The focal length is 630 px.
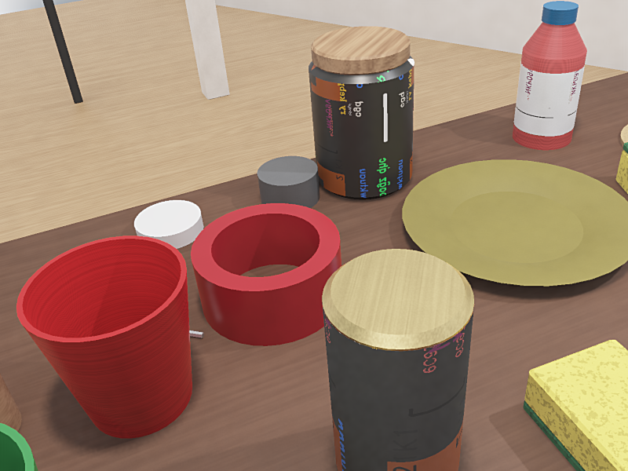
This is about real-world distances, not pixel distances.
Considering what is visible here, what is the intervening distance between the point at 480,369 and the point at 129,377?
21.0 cm

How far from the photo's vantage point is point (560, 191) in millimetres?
539

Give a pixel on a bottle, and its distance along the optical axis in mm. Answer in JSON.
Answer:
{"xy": [550, 80], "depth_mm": 578}

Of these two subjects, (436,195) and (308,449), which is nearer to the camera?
(308,449)

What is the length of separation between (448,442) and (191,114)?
234.3cm

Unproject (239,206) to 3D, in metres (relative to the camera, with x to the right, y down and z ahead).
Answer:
(-0.067, -0.026, 0.572)

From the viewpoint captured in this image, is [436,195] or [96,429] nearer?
[96,429]

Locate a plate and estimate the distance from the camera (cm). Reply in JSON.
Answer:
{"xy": [519, 222], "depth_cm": 51.3}

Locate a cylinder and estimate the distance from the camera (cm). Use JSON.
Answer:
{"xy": [289, 181], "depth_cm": 54.5}

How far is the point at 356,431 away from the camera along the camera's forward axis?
29.1 centimetres

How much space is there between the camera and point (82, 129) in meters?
2.45

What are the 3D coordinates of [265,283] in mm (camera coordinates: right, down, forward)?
(-31, 31, 402)

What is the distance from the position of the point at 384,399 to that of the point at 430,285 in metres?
0.05

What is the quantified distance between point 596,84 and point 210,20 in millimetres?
1968

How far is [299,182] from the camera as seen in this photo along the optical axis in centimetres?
54.3

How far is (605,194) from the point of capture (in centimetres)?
52.1

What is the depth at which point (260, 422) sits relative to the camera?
37.2 centimetres

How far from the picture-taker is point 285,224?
1.554 ft

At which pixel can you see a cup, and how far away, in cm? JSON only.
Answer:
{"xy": [129, 360], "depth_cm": 32.4}

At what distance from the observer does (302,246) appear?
478 millimetres

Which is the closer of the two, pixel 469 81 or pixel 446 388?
pixel 446 388
